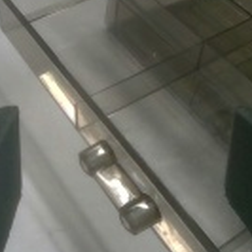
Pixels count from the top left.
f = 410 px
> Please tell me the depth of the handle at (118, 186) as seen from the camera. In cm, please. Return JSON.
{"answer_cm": 14.0}
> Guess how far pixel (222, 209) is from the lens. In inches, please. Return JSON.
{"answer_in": 7.6}
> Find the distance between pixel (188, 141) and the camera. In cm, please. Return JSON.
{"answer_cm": 21.5}
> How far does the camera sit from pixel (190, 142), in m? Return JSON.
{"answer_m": 0.215}
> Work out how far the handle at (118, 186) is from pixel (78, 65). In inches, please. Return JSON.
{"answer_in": 4.6}
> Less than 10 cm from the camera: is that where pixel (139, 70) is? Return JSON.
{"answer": false}
